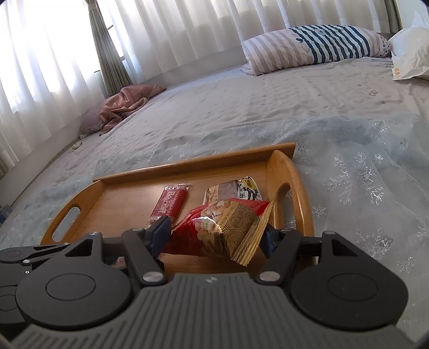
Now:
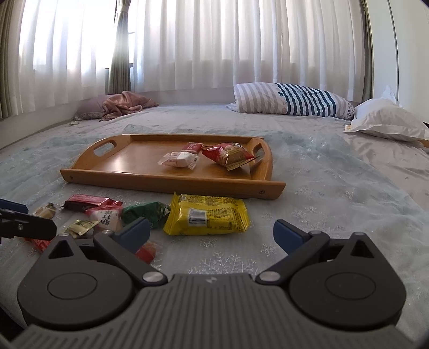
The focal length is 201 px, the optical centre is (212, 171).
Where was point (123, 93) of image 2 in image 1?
[122, 90]
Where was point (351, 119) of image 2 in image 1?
[389, 55]
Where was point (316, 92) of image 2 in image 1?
[340, 29]
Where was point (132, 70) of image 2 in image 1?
[125, 63]
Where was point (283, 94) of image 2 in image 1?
[302, 40]
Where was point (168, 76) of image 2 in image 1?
[166, 55]
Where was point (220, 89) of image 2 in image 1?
[228, 51]
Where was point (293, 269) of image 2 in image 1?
on the gripper
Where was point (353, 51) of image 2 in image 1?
out of view
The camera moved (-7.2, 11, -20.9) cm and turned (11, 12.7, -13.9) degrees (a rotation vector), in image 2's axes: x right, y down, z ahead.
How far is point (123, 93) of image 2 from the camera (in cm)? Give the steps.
Match in image 1: (122, 90)
Lens distortion: too large to triangulate
Depth ≈ 137.0 cm
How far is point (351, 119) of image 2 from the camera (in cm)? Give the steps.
Match in image 1: (389, 55)
Lens distortion: too large to triangulate
Depth ≈ 112.2 cm
